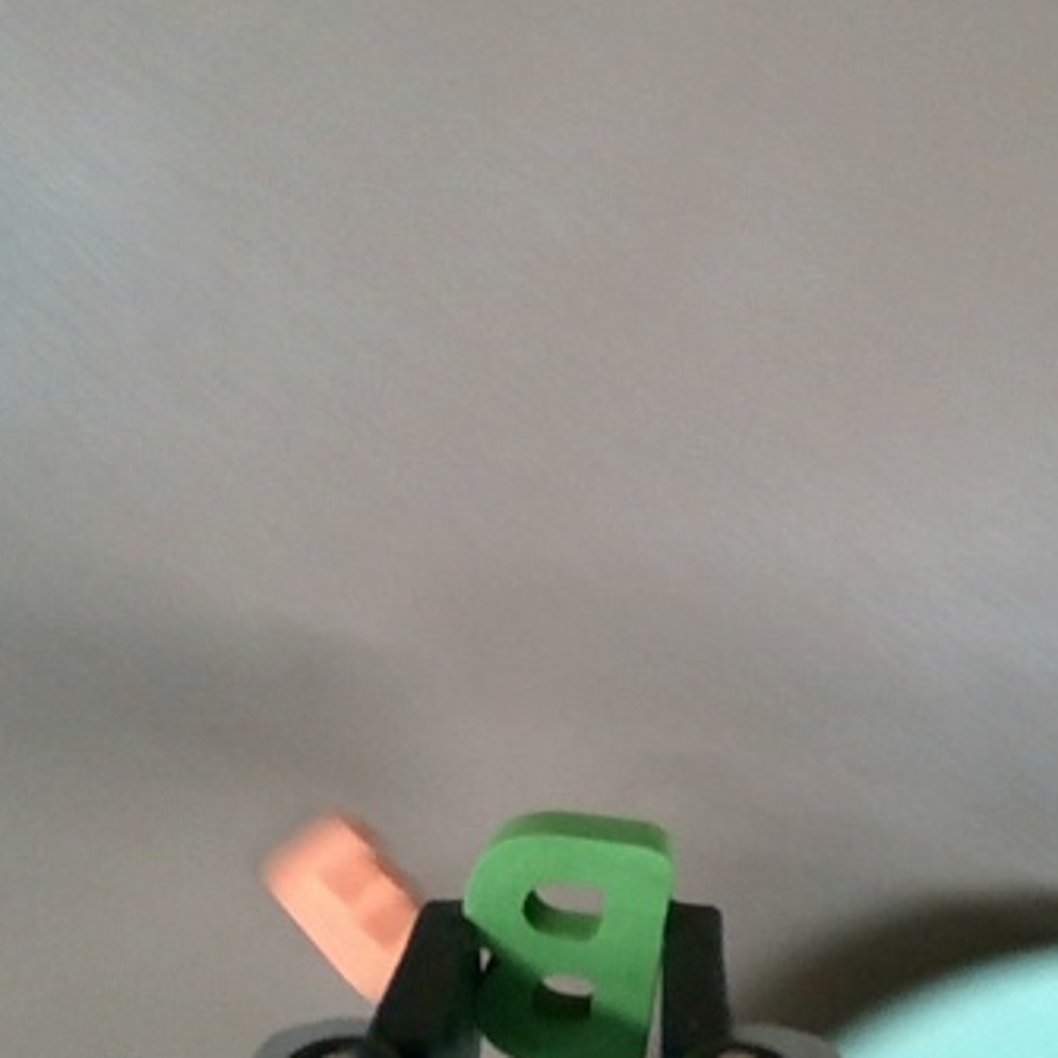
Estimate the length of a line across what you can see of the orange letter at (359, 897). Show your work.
Real span ≈ 2.1 cm
Opposite edges: (311, 939), (395, 867)
Apparent span = √((395 - 311)² + (939 - 867)²) = 111 px
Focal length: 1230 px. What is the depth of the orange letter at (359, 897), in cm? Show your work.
Distance = focal length × real span / apparent span = 1230 × 2.1 / 111 = 23.3 cm
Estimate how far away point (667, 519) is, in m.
0.243
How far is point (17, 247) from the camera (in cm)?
22.3
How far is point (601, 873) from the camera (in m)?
0.146
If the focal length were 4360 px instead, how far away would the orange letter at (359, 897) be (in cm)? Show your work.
Distance = focal length × real span / apparent span = 4360 × 2.1 / 111 = 82.5 cm
